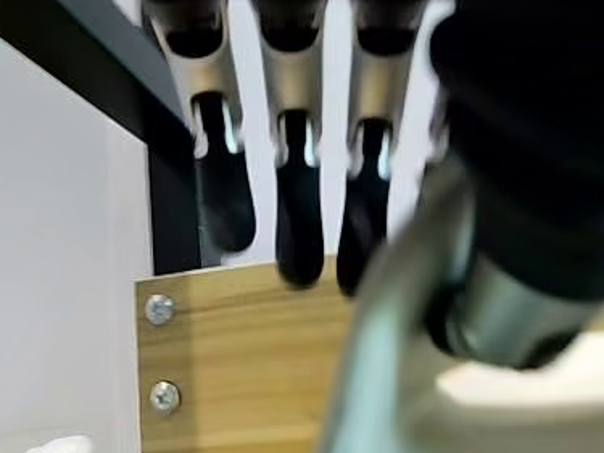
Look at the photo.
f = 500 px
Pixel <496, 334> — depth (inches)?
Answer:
2.8 in, roughly.
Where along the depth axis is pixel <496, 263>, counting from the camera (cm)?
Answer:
Close to 6.2 cm.
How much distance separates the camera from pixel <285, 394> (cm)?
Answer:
Looks like 19.1 cm.
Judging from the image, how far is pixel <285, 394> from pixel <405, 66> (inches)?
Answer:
Approximately 4.9 in.
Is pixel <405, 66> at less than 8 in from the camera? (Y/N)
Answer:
Y.
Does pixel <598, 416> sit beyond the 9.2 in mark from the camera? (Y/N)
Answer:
N.
